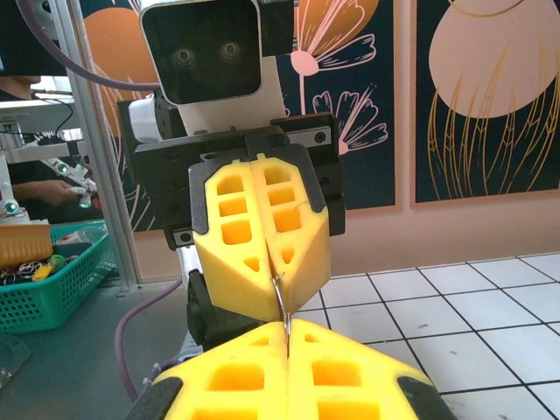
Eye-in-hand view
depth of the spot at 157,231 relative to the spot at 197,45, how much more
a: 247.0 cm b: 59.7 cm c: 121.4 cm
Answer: b
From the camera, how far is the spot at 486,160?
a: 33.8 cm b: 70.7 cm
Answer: b
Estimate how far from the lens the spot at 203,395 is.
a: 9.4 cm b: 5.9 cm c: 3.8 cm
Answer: b
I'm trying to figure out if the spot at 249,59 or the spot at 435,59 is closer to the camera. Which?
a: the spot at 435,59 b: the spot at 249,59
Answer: b
